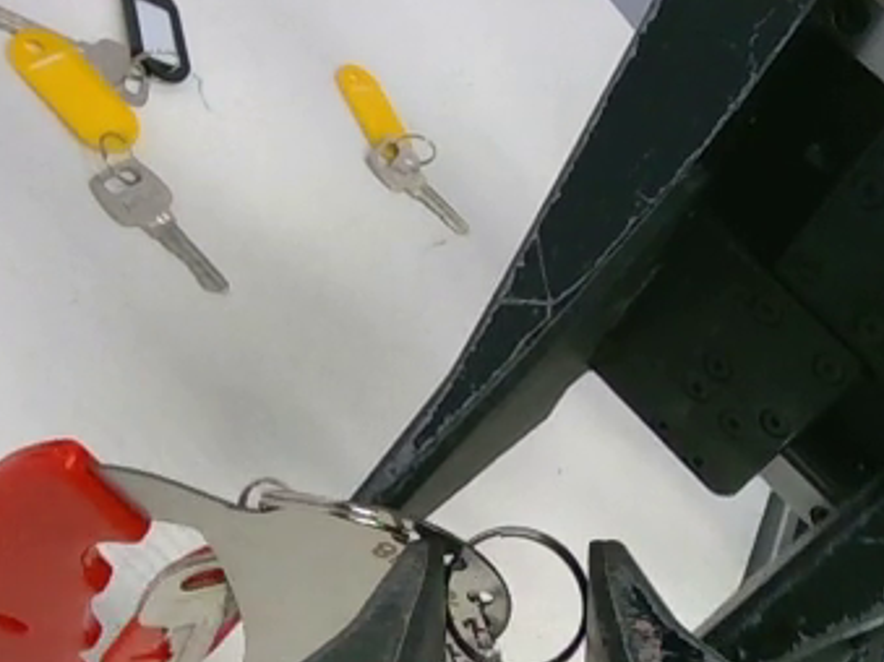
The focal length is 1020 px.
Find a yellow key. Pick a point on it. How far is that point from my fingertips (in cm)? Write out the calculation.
Where the fingertips would meet: at (515, 559), depth ≈ 14.9 cm
Yellow key: at (50, 63), depth ≈ 32.7 cm
Ahead = object depth − fingertip depth = 32.7 − 14.9 = 17.8 cm
Right of the fingertips ≈ -15.3 cm
Down from the fingertips ≈ -13.7 cm
Distance = √(ahead² + right² + down²) = √(17.8² + (-15.3)² + (-13.7)²) = 27.2 cm
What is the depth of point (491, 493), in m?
0.384
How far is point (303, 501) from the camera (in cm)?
15.4
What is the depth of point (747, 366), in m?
0.182
